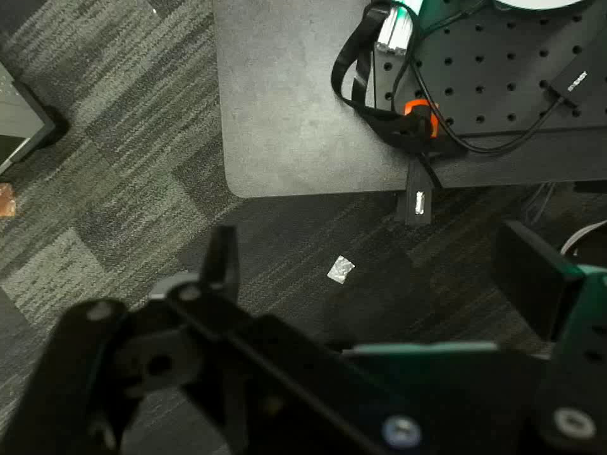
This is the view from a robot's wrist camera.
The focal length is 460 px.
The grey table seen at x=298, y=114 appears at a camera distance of 0.46 m.
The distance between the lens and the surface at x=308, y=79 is 0.46 m.
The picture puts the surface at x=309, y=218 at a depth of 1.29 m.
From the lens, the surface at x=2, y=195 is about 1.36 m away.
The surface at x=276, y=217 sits 1.30 m from the camera.
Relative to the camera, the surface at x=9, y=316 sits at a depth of 1.42 m.
